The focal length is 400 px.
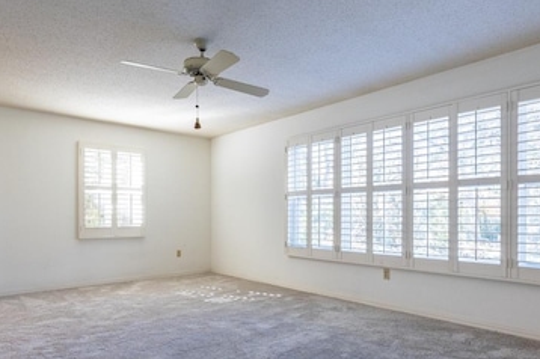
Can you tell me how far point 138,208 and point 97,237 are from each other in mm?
801

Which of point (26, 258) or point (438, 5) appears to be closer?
point (438, 5)

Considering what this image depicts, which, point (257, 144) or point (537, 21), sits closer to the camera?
point (537, 21)

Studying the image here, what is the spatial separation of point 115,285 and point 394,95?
4695 millimetres

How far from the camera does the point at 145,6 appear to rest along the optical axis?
2.99m

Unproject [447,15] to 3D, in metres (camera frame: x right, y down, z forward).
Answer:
(1.31, -1.19, 3.20)

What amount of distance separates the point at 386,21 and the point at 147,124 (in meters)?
4.24

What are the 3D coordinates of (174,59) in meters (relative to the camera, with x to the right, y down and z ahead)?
(-0.90, -1.10, 3.90)

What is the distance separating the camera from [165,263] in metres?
6.80

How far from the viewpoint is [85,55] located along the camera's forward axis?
3779mm

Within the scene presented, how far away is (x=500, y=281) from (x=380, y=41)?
2.45m

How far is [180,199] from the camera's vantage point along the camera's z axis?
7.11 m

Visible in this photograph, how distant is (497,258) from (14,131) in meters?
6.01

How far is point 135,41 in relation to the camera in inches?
139

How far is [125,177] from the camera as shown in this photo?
6429 mm

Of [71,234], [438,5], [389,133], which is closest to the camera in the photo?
[438,5]

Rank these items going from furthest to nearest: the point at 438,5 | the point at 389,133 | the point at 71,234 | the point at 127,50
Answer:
the point at 71,234, the point at 389,133, the point at 127,50, the point at 438,5

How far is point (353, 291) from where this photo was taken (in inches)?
197

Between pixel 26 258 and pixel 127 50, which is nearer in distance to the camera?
pixel 127 50

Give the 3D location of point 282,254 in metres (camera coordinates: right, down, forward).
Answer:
(0.19, 1.16, 6.03)

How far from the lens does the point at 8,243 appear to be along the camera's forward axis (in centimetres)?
528

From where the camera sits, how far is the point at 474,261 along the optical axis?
3905 millimetres

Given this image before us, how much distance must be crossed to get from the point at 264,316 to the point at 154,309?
50.6 inches
